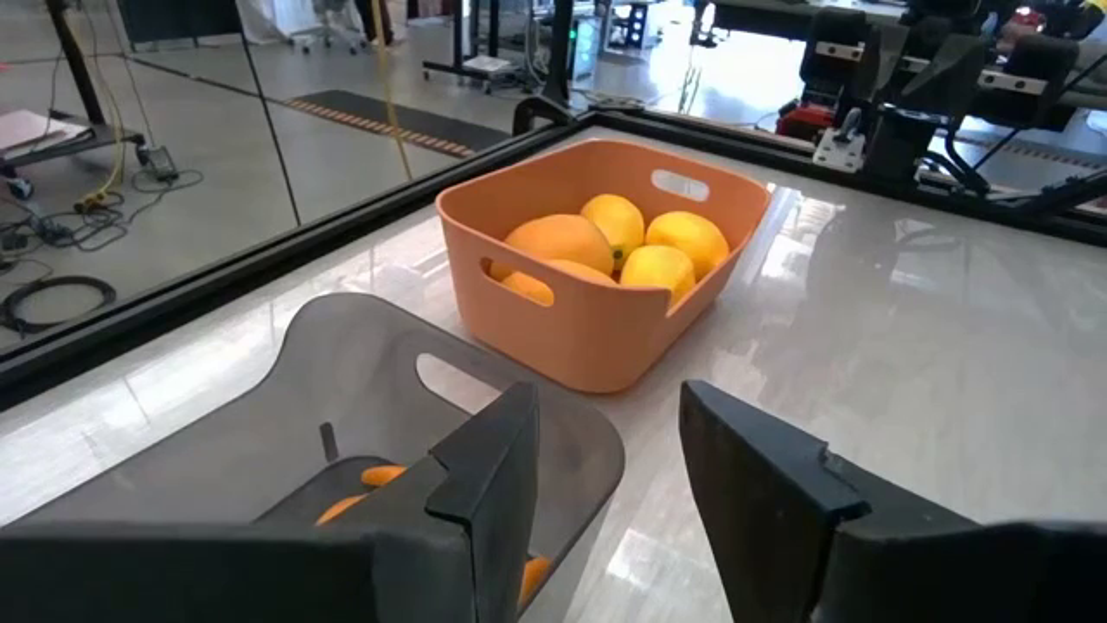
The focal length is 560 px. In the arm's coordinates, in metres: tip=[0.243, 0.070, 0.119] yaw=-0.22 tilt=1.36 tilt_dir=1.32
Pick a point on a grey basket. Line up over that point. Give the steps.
Grey basket: pixel (348, 348)
Going straight down, the gripper lands: below the picture
Error right in the picture ≈ -0.089 m
Error up in the picture ≈ 0.104 m
Picture right, in the arm's axes = (cos(yaw), sin(yaw)) = (cos(-0.22), sin(-0.22)) = (0.976, -0.218)
Picture up, in the arm's axes = (-sin(yaw), cos(yaw)) = (0.218, 0.976)
Move = error right × picture right + error up × picture up = -0.089 × (0.976, -0.218) + 0.104 × (0.218, 0.976) = (-0.064, 0.121) m
New position = tip + move = (0.243, 0.070) + (-0.064, 0.121) = (0.179, 0.191) m
Distance to move = √((-0.064)² + 0.121²) = 0.137 m
Lined up to begin with (within 0.02 m)? 0.137 ≥ 0.02, so no
